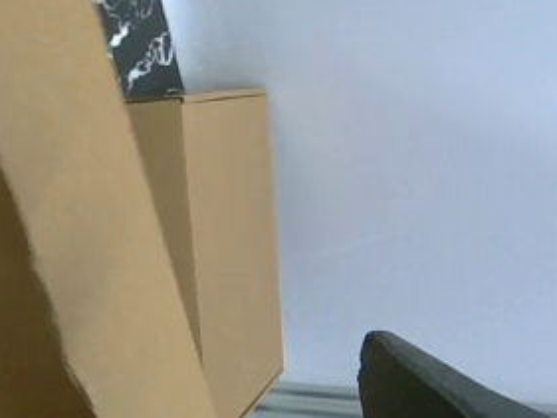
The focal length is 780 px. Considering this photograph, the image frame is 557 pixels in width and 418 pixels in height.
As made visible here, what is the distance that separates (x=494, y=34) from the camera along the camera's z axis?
24.34 inches

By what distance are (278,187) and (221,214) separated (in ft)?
0.571

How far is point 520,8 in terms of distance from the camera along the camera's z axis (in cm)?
60.4

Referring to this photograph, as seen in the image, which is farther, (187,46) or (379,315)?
(379,315)

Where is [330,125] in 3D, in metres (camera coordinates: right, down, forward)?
(0.043, -0.072, 0.698)

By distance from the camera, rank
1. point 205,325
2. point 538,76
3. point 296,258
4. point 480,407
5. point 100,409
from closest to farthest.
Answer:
point 480,407, point 100,409, point 205,325, point 538,76, point 296,258

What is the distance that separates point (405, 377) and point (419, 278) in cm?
65.5

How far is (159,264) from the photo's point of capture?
0.223 m

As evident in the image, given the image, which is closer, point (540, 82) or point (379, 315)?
point (540, 82)

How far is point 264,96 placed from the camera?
2.227 ft

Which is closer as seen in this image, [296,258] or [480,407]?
[480,407]

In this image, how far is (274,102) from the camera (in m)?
0.699

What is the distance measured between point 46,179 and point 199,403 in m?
0.110

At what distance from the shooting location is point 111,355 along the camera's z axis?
0.193 m

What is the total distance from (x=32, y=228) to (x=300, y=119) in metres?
0.553

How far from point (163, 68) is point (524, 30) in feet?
0.904

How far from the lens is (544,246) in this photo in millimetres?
710

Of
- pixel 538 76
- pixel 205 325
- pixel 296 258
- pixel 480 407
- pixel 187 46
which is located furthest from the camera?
pixel 296 258

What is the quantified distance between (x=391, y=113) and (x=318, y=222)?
13.6 centimetres

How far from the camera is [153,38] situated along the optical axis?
620mm

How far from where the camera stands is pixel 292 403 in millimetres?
871

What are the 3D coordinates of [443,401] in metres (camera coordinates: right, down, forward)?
(0.021, 0.026, 0.106)

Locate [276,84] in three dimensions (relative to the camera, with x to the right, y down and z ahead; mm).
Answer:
(-3, -108, 688)
